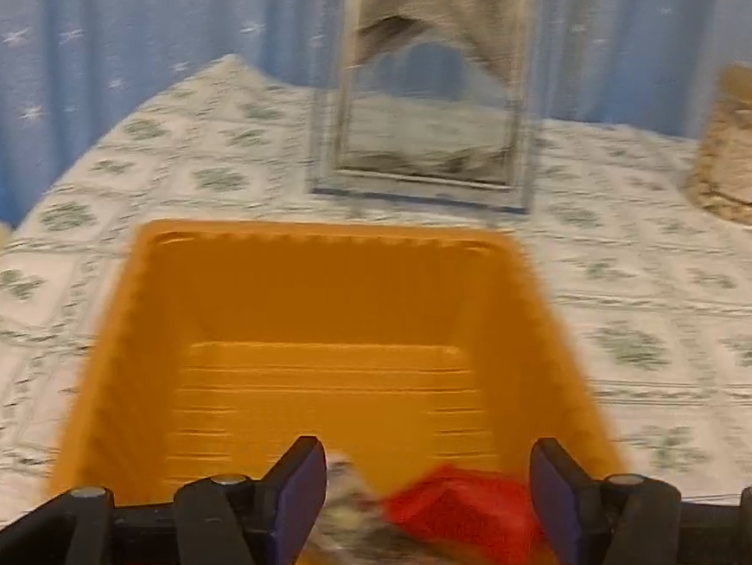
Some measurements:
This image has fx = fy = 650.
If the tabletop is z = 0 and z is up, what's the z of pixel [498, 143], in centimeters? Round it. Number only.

6

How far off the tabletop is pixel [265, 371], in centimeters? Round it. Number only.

0

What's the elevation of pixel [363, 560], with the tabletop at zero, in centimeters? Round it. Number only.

2

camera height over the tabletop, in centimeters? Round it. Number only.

24

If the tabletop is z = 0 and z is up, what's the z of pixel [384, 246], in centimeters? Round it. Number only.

6

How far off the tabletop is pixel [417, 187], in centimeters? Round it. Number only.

2

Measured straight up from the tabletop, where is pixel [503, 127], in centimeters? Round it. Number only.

7

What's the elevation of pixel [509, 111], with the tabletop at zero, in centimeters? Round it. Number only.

8

